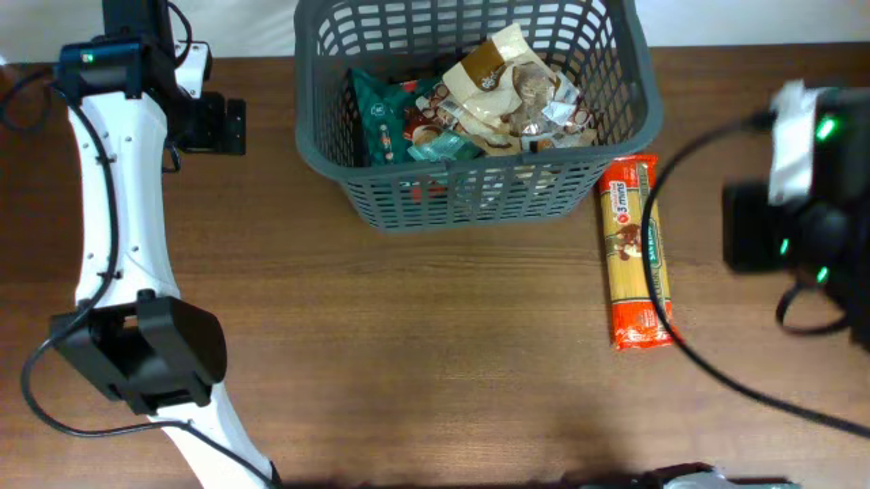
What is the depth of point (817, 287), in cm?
38.1
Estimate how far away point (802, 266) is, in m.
0.395
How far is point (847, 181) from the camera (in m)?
0.348
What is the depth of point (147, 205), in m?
0.501
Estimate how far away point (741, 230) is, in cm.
46.3
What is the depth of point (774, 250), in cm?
44.4
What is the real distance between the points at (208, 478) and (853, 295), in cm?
57.3
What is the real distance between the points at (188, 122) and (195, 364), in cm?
28.6
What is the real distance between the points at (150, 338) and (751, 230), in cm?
45.9
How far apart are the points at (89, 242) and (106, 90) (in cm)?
12.9
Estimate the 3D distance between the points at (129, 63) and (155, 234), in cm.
14.6
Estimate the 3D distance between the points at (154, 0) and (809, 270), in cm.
61.3
